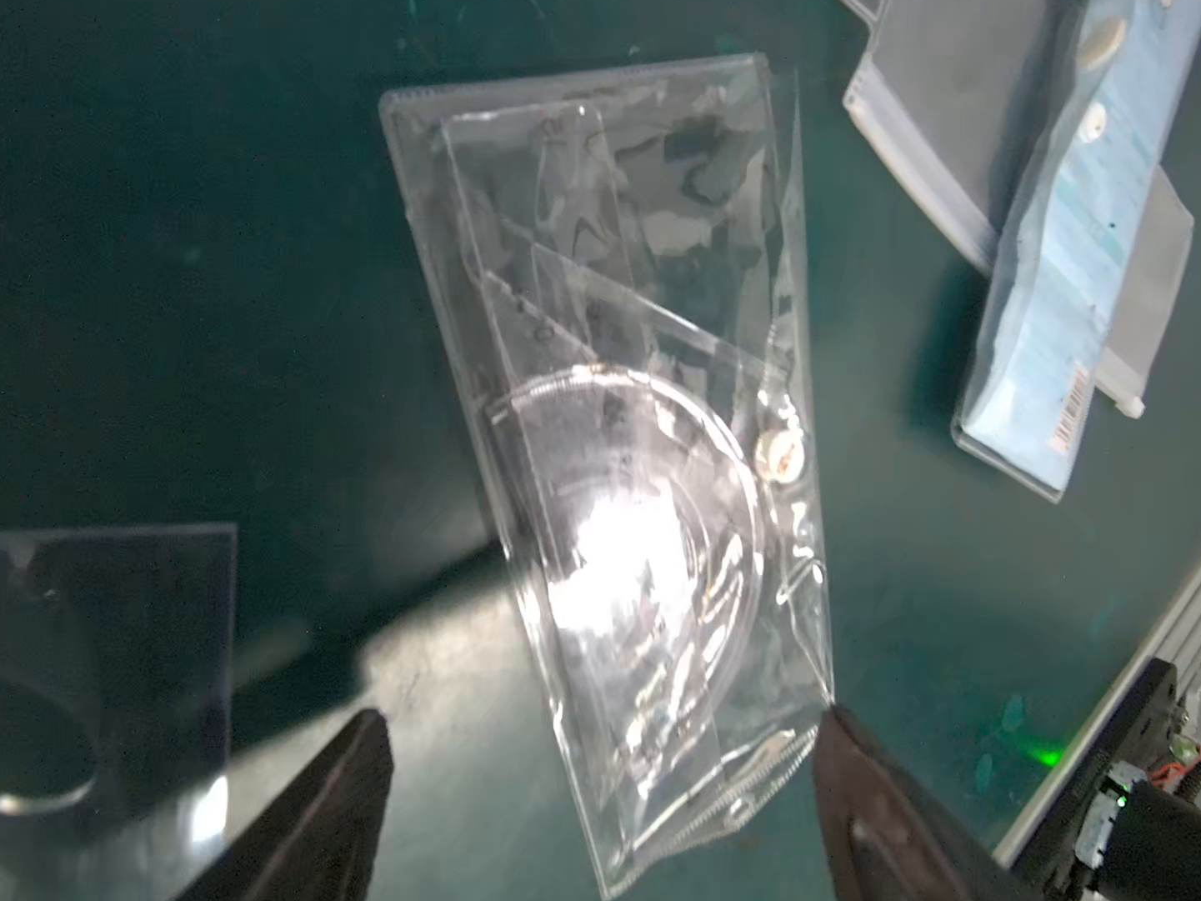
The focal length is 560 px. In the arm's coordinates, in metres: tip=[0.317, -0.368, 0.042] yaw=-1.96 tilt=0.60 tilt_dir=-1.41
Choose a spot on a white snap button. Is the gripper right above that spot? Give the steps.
White snap button: at (781, 449)
Going straight down, the gripper lands at: (527, 660)
Offset right in the picture ≈ 0.073 m
Offset up in the picture ≈ 0.036 m
Picture right, in the arm's axes = (cos(yaw), sin(yaw)) = (cos(-1.96), sin(-1.96)) = (-0.379, -0.925)
Picture up, in the arm's axes = (-sin(yaw), cos(yaw)) = (0.925, -0.379)
Move = offset right × picture right + offset up × picture up = 0.073 × (-0.379, -0.925) + 0.036 × (0.925, -0.379) = (0.006, -0.081) m
New position = tip + move = (0.317, -0.368) + (0.006, -0.081) = (0.323, -0.449) m
Distance to move = √(0.006² + (-0.081)²) = 0.081 m
Lined up (within 0.02 m)? 0.081 ≥ 0.02, so no
